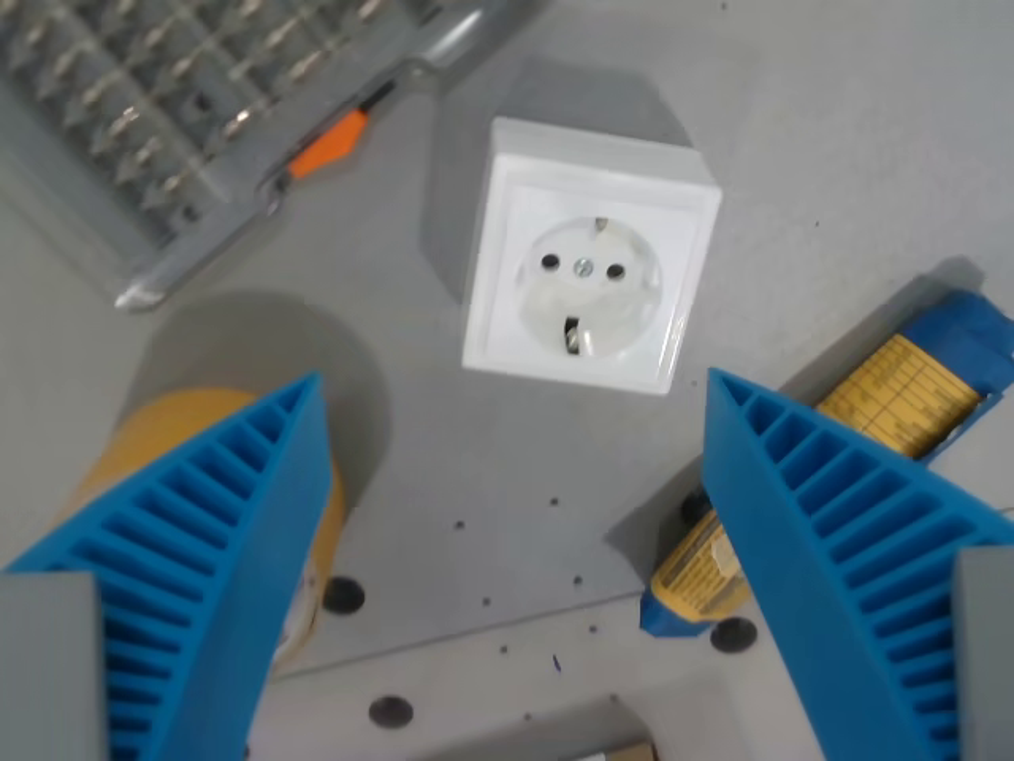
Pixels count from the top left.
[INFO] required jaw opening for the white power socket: 6.2 cm
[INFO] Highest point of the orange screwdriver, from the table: 1.9 cm
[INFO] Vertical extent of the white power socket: 5.0 cm
